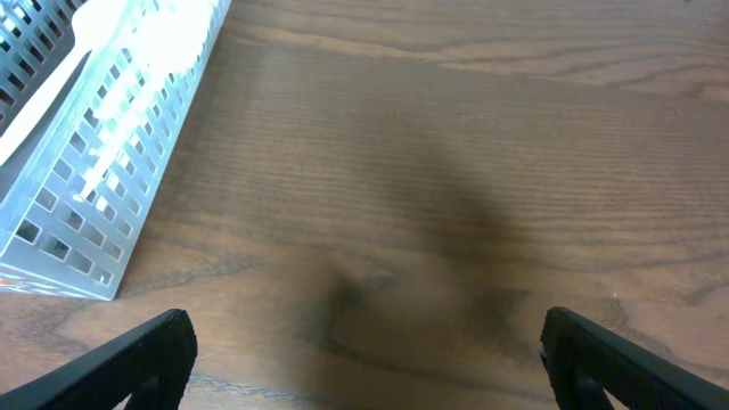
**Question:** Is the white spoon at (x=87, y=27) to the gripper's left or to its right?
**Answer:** left

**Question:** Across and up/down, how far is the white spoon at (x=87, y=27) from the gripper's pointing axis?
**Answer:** 20.2cm left and 7.7cm up

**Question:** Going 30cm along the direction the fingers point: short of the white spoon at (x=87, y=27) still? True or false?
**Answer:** false

